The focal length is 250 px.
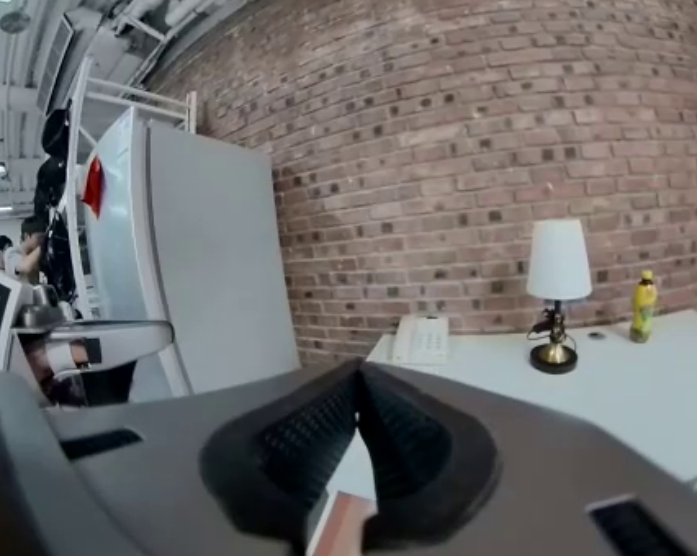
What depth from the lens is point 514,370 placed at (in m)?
0.581

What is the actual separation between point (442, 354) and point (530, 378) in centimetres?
25.2

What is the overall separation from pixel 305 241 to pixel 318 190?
214 mm

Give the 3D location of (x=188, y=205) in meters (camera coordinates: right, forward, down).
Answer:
(-0.440, 0.593, -0.185)

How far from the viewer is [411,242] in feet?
2.723

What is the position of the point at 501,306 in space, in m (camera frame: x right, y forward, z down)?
(0.518, 0.761, 0.111)

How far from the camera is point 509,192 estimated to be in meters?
0.663

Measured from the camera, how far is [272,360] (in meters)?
0.913

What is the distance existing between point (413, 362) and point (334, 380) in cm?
66.4

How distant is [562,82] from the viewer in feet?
1.593

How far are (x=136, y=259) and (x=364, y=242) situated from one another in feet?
2.288

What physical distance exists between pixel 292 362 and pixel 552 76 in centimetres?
146.0

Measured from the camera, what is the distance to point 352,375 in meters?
0.113

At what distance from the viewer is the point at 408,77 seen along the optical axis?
68.2 cm

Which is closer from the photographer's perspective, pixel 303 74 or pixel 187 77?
pixel 303 74

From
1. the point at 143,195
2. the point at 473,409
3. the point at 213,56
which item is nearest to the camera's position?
the point at 473,409

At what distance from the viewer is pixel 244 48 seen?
906mm

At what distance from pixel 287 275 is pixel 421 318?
0.587 meters

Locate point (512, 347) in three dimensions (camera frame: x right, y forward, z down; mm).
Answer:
(507, 680, 233)

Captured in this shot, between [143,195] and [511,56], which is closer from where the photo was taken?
[143,195]

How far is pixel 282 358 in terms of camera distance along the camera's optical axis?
96.7 cm

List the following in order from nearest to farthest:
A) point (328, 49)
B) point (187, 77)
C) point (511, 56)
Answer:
point (511, 56)
point (328, 49)
point (187, 77)
